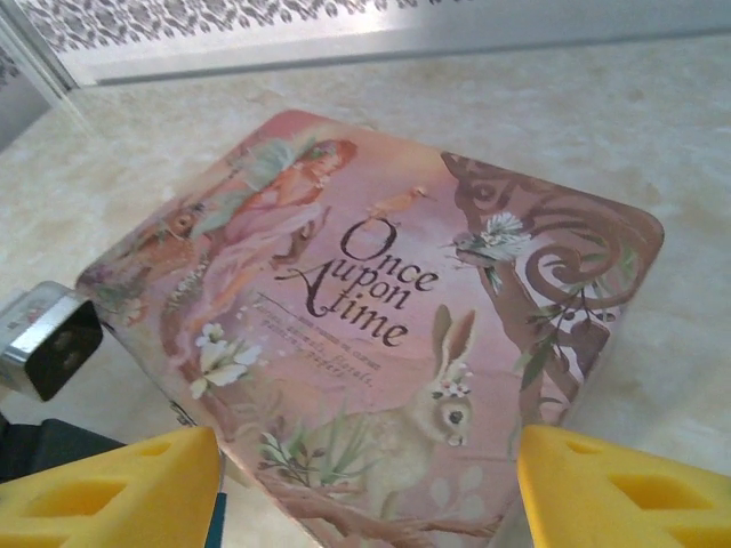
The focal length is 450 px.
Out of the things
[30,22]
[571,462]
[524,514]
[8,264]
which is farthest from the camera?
[30,22]

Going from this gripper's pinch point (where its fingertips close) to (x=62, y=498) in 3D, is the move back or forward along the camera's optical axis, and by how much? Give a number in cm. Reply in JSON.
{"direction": "back", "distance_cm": 2.5}

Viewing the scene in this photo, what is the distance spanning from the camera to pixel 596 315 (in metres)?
0.166

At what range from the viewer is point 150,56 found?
0.628 m

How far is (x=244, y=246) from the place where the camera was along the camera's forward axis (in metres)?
0.234

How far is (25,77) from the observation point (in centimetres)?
67.2

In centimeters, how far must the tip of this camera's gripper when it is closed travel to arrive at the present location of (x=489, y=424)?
7.2

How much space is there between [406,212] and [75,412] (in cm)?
25.9

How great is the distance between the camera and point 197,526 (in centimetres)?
8.3

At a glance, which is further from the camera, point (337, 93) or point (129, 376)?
point (337, 93)

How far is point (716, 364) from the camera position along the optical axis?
0.734 feet

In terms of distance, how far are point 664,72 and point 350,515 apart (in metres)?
0.423

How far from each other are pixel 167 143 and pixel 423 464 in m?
0.472

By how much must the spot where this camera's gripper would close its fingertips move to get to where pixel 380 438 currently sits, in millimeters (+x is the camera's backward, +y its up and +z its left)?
(-62, -20, -5)

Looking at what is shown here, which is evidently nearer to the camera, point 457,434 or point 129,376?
point 457,434

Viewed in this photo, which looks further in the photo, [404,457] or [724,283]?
[724,283]

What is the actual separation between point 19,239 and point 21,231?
0.044ft

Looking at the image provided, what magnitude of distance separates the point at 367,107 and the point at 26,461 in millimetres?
386

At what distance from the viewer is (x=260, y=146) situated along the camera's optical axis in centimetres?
28.6

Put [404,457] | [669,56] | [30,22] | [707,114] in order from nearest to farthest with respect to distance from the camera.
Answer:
[404,457]
[707,114]
[669,56]
[30,22]

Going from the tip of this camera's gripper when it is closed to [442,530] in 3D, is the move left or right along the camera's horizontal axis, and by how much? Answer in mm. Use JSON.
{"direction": "right", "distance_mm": 22}

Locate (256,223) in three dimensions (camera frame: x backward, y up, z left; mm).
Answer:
(-243, 30, 59)

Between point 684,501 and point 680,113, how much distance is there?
0.367 meters

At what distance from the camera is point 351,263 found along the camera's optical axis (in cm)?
21.1

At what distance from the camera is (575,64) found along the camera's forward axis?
15.99 inches

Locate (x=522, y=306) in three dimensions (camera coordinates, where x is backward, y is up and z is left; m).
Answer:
(-0.175, -0.011, -0.061)

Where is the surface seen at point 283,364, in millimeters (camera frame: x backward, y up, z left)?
(-185, -35, 34)
